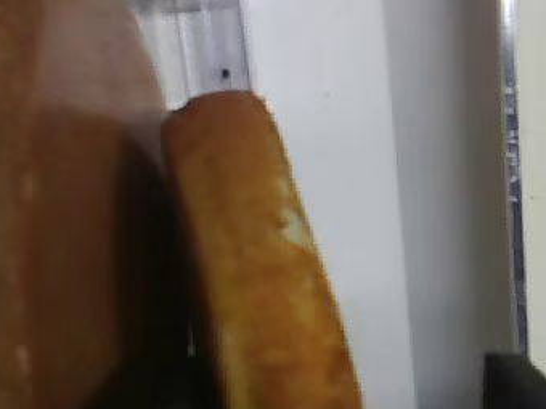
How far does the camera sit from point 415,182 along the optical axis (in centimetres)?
19.3

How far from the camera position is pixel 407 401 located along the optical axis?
0.669 ft

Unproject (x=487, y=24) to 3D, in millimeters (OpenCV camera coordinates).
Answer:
(51, -43, 185)

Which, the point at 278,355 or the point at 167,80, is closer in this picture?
the point at 278,355

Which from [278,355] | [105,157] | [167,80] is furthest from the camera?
[167,80]

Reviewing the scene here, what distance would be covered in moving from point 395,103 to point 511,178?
34 millimetres

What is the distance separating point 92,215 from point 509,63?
11.7 centimetres

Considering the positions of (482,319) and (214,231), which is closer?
(214,231)

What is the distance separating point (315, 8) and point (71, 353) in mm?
116

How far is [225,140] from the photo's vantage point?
10.1 centimetres

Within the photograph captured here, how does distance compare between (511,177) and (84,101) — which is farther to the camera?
(511,177)

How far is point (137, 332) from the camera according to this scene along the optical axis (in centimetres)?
11.4

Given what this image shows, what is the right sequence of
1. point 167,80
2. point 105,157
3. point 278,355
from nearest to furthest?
point 278,355 → point 105,157 → point 167,80

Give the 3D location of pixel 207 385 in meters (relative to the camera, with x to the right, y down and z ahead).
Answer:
(-0.010, 0.027, 0.118)

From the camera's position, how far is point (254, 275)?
0.093 metres

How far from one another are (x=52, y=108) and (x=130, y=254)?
28mm

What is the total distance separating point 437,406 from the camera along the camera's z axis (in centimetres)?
20.4

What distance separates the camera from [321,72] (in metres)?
0.188

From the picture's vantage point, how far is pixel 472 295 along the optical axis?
0.650 ft

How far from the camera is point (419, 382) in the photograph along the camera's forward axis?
203 mm

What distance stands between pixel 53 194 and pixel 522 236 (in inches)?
5.19

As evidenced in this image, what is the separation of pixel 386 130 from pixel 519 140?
0.107 feet

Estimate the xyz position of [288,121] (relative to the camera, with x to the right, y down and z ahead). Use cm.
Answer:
(0.4, -2.0, 19.0)
